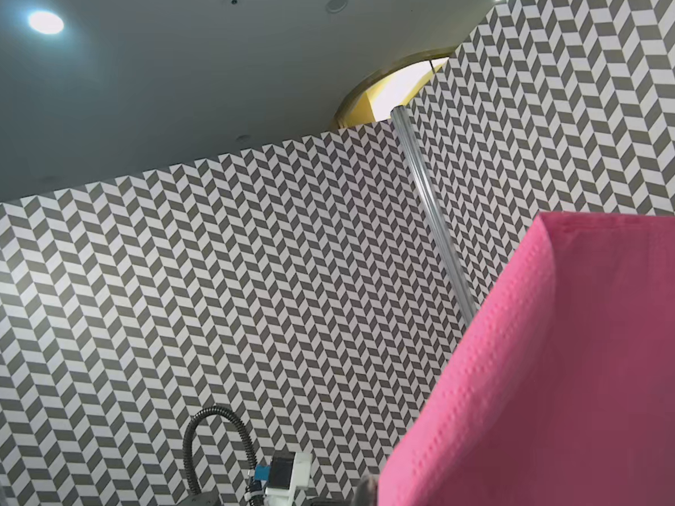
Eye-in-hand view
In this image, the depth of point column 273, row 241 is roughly 93.0cm.
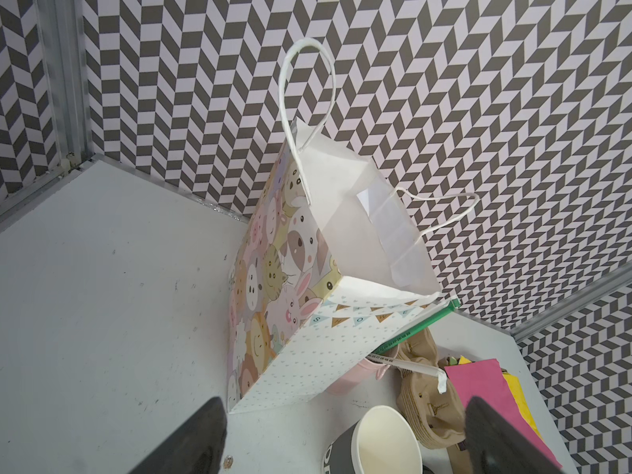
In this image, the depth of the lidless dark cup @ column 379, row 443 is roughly 31.2cm.
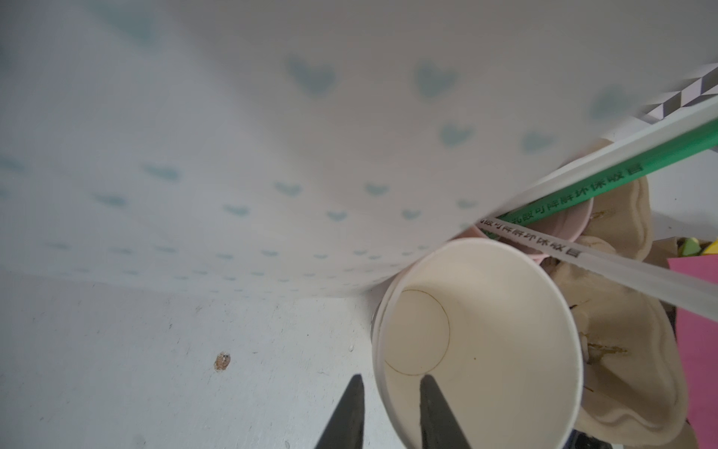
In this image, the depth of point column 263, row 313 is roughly 20.2cm.
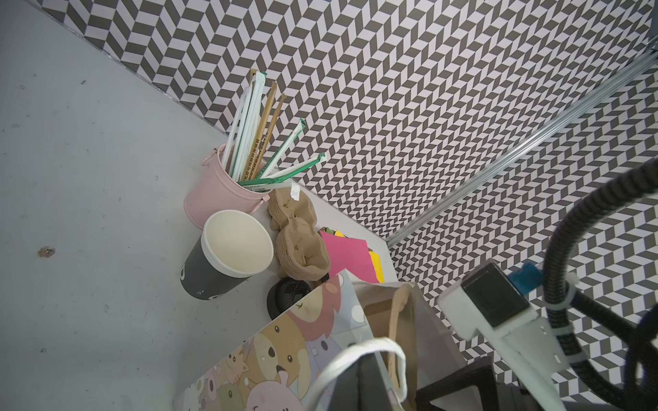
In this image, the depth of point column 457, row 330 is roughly 15.1cm.
